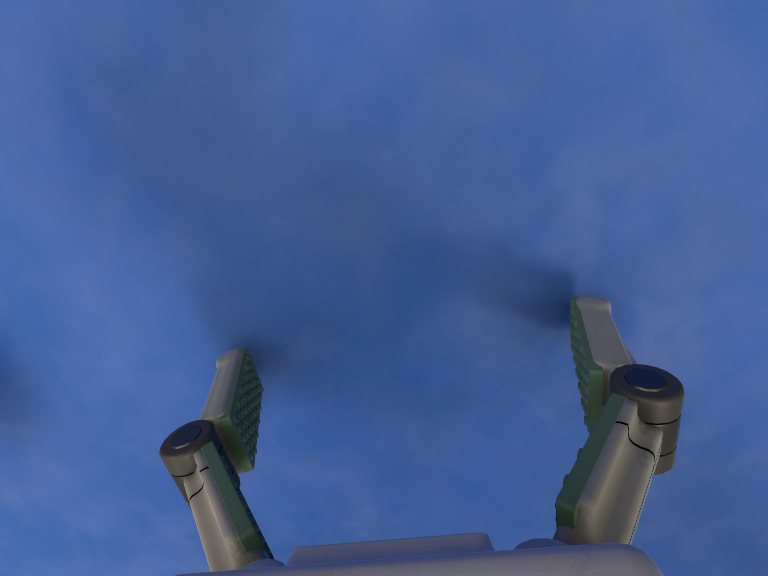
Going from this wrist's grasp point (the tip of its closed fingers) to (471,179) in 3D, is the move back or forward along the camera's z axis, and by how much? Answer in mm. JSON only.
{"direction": "back", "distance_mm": 19}

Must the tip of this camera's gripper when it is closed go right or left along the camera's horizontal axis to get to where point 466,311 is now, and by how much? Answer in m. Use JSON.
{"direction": "right", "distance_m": 0.028}

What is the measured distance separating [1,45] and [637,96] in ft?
0.747

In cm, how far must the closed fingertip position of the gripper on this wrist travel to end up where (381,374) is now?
2.6

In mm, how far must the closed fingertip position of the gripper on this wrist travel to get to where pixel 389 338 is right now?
12

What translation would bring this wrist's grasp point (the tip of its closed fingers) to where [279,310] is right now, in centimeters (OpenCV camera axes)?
(-5.7, -1.5, 0.6)

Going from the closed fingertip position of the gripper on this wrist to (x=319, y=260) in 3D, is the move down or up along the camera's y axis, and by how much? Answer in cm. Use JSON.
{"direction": "up", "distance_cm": 3.8}

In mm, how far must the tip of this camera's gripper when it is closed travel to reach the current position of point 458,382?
38

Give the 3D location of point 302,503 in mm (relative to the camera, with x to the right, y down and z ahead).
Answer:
(-49, 129, 211)

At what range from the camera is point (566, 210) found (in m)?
0.139

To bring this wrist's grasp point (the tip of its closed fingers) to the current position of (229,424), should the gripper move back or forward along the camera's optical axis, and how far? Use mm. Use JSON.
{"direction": "back", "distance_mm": 41}

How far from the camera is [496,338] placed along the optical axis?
0.533ft

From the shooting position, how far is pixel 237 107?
0.131m

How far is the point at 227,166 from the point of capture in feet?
0.457

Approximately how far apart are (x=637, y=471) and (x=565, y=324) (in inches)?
3.43

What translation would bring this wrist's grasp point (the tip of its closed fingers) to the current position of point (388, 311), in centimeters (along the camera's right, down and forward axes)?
(-0.7, -1.5, 0.4)

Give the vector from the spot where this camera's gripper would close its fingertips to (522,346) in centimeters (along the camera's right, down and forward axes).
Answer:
(5.5, 0.1, 0.7)

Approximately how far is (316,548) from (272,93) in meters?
0.138

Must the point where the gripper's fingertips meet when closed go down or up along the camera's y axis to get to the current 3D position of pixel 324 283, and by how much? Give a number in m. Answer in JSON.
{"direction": "up", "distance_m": 0.028}

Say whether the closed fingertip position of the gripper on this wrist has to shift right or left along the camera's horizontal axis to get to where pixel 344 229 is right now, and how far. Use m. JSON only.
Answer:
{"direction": "left", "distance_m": 0.026}
